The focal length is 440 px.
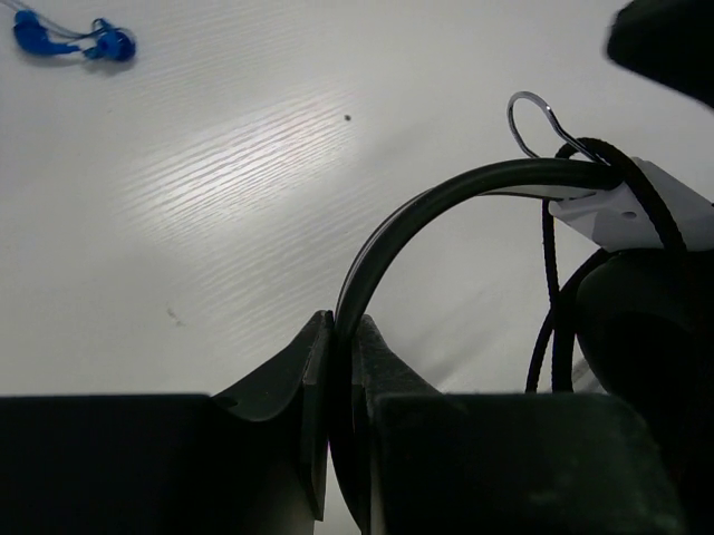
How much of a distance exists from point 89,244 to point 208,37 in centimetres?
15.4

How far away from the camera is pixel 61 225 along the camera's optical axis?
24.0 cm

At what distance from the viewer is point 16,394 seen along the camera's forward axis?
0.731 feet

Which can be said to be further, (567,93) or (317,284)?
(567,93)

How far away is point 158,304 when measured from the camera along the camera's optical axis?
252 millimetres

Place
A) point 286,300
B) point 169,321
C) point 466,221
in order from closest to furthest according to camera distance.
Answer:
point 169,321
point 286,300
point 466,221

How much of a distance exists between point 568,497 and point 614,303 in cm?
14.9

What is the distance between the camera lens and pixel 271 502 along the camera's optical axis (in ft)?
0.200

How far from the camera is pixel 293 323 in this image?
0.279 meters

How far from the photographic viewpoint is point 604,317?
0.528ft

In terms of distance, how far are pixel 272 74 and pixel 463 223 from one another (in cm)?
17.4

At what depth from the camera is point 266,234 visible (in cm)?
28.0

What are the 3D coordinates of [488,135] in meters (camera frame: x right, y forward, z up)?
(0.104, 0.355, 0.113)

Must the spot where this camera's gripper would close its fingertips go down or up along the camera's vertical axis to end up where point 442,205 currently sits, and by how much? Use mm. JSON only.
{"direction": "up", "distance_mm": 35}

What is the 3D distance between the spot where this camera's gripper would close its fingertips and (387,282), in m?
0.158

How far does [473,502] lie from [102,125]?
0.968 ft

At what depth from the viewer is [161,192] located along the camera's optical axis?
0.857 feet

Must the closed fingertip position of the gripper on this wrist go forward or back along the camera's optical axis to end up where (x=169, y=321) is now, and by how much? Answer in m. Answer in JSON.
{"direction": "forward", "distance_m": 0.104}

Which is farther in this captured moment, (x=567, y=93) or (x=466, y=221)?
(x=567, y=93)

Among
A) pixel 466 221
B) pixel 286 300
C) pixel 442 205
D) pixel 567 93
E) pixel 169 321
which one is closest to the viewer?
pixel 442 205

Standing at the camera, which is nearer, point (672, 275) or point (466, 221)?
point (672, 275)

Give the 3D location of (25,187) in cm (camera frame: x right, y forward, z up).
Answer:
(-18.4, 23.6, 4.7)

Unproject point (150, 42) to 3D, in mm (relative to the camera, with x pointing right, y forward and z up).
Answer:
(-132, 271, 145)

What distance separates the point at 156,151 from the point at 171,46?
71mm

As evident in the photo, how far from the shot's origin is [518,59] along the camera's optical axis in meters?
0.379

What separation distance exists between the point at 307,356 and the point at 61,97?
249 millimetres

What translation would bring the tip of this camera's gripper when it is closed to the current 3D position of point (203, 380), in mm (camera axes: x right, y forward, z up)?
(-86, 106, -47)
